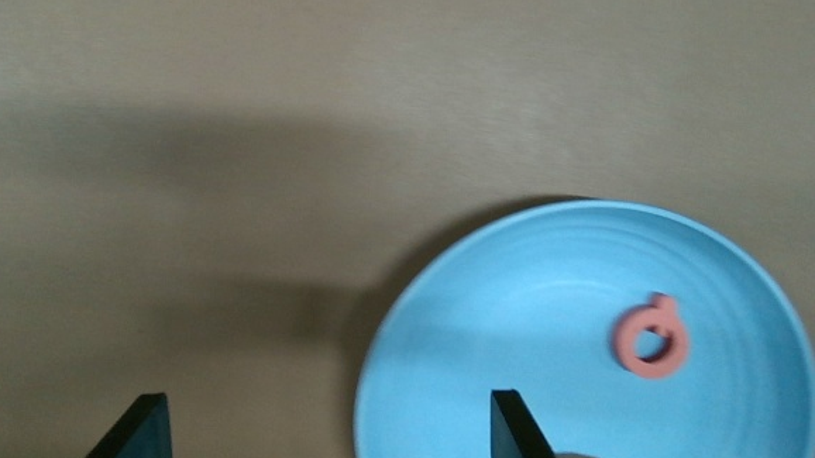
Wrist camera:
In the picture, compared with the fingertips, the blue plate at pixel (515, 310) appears higher.
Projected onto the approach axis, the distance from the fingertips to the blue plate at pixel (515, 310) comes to 8.3 centimeters.
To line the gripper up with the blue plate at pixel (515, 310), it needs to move 7.9 centimeters to the right.
